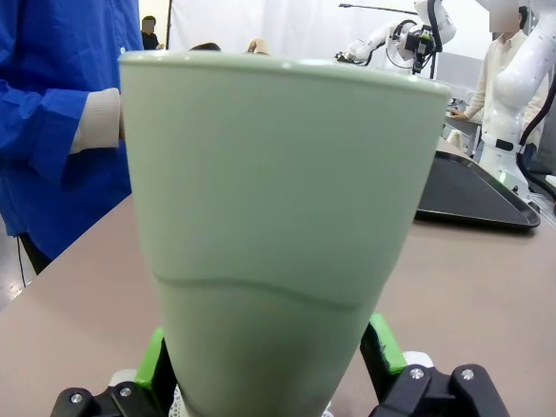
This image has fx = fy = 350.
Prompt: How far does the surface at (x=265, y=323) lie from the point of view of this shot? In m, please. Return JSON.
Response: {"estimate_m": 0.074}

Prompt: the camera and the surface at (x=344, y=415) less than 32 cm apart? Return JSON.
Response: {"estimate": true}

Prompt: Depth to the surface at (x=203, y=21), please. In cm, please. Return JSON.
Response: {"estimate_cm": 252.1}

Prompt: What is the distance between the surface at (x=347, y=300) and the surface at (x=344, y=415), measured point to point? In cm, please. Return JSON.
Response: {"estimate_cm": 12.1}

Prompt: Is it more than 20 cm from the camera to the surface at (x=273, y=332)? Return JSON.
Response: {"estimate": false}

